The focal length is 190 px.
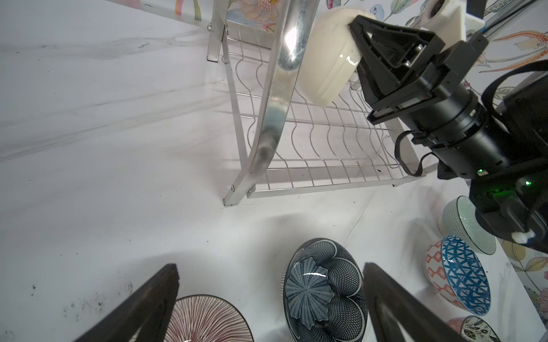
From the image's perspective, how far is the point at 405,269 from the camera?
1.173 feet

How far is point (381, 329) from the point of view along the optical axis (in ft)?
0.27

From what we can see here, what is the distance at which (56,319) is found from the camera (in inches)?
6.81

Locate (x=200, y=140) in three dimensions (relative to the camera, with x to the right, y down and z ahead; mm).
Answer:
(-108, -36, 294)

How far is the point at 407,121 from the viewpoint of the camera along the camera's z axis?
21.1cm

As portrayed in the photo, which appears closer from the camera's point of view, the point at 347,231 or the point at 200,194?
the point at 200,194

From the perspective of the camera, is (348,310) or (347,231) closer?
(348,310)

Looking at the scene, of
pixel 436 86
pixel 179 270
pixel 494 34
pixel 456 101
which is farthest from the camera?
pixel 494 34

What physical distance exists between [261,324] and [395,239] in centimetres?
29.6

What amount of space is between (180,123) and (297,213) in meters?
0.23

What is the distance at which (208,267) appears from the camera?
0.768ft

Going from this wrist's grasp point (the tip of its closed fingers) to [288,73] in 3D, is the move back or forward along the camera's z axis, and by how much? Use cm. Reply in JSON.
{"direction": "forward", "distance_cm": 3.4}

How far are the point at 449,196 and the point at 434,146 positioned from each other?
16.99 inches

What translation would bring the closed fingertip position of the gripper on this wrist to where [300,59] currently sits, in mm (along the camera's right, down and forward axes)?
(20, -116, 31)

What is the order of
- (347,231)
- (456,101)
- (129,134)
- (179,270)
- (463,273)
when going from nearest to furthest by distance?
(456,101)
(179,270)
(129,134)
(347,231)
(463,273)

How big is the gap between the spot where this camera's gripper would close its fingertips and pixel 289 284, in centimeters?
18.0

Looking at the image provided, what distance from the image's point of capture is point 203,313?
186mm

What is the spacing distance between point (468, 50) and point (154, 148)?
34.8cm

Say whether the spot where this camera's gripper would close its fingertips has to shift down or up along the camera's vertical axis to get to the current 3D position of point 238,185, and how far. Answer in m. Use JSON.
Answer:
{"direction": "up", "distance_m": 0.032}

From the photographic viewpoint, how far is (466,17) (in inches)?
7.70

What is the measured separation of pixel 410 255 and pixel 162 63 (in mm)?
562

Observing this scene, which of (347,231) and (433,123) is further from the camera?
(347,231)

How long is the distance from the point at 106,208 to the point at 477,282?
602mm

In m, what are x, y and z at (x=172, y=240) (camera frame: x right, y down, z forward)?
(-0.118, 0.084, 0.231)

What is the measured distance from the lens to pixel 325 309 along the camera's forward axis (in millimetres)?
252

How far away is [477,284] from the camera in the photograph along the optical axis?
35.1cm

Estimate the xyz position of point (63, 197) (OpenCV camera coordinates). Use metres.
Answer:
(-0.223, 0.032, 0.206)
